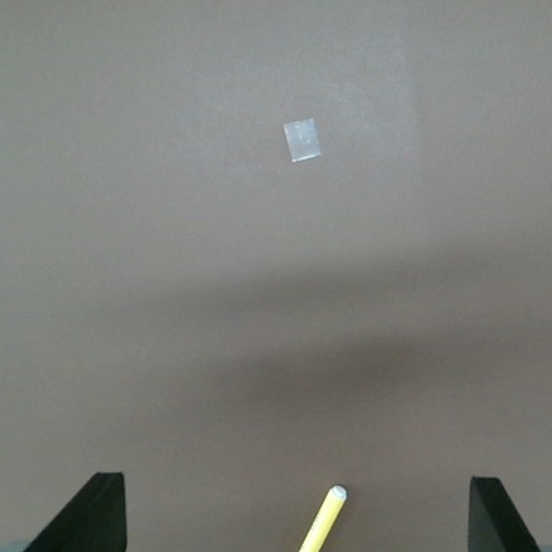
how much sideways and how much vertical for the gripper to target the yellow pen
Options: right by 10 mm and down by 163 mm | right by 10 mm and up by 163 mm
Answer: right by 10 mm and down by 163 mm
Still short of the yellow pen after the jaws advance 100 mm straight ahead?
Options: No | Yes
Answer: Yes
